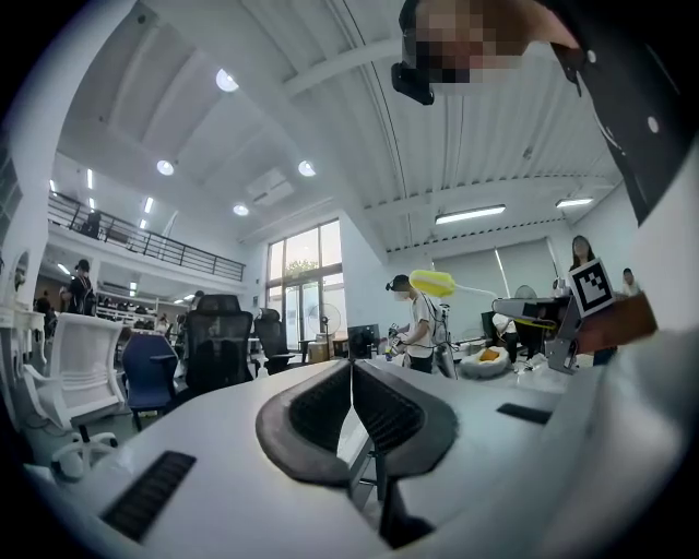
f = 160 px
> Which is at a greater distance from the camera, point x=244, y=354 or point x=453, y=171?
point x=453, y=171
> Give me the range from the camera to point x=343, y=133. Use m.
1.31 meters
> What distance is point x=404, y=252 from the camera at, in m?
4.19 meters
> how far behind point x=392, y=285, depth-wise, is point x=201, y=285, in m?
2.82 meters
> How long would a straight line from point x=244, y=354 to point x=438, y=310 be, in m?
1.78 meters
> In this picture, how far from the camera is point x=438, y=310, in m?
1.54 meters
